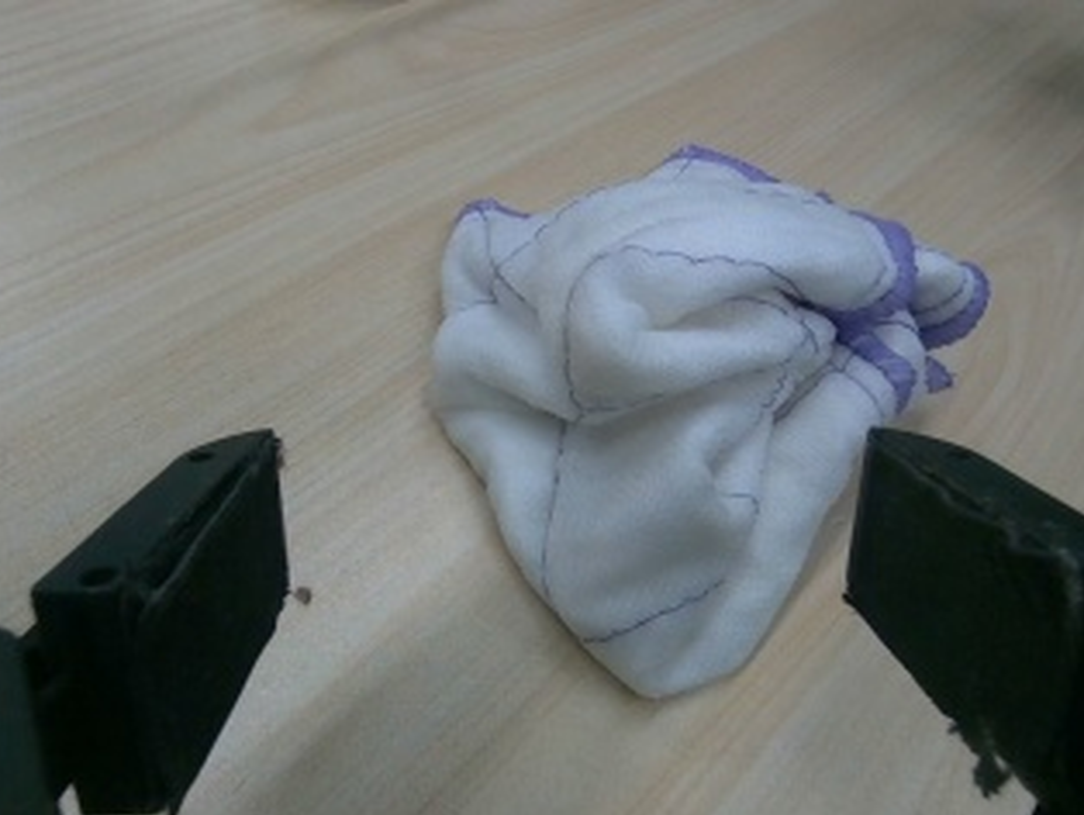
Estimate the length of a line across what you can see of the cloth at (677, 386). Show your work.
True span ≈ 10.5 cm
Opposite edges: (457, 226), (834, 500)
Apparent span = √((834 − 457)² + (500 − 226)²) = 466 px
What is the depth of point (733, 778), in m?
0.13
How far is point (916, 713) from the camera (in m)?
0.15
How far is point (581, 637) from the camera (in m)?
0.14
